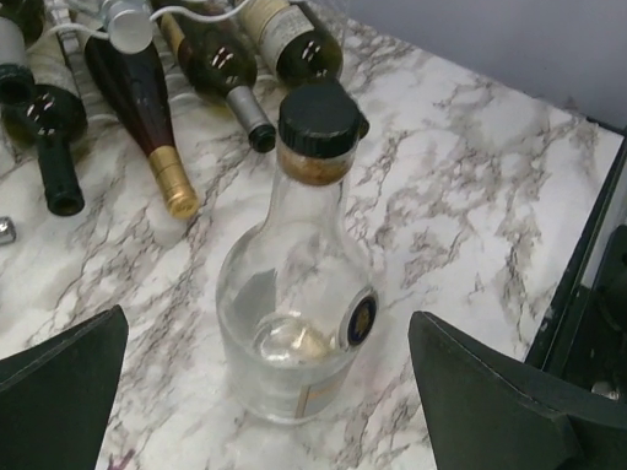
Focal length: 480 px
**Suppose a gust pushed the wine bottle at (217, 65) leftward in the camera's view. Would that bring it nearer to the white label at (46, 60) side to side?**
yes

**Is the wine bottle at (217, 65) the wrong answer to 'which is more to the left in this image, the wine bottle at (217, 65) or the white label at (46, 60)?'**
yes

